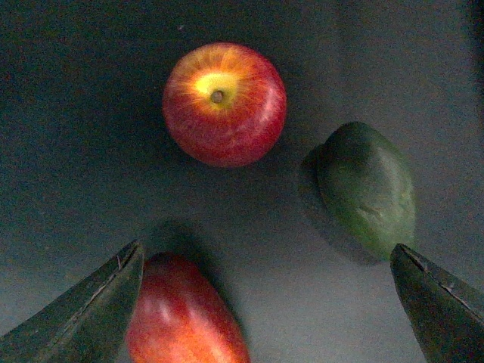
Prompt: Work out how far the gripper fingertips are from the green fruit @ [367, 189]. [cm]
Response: Estimated at 11.2 centimetres.

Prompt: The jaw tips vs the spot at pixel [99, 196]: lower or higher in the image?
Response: In the image, the jaw tips appear lower than the spot at pixel [99, 196].

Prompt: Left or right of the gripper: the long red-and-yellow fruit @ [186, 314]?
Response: The long red-and-yellow fruit @ [186, 314]? left.

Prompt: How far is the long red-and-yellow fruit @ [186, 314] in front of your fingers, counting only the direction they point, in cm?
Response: It's 3.9 centimetres.

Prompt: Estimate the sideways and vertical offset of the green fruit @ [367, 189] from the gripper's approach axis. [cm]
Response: You'd move 6.9 centimetres right and 2.6 centimetres down.

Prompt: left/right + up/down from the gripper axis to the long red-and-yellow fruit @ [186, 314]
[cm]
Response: You'd move 4.1 centimetres left and 8.5 centimetres down.

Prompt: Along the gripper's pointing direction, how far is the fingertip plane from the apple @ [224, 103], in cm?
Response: That'd be 9.8 centimetres.

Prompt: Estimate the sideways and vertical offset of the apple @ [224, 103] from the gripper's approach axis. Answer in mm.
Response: Move 19 millimetres left and 24 millimetres up.

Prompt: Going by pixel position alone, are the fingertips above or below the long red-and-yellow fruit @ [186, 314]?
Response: The fingertips appear above the long red-and-yellow fruit @ [186, 314] in the image.

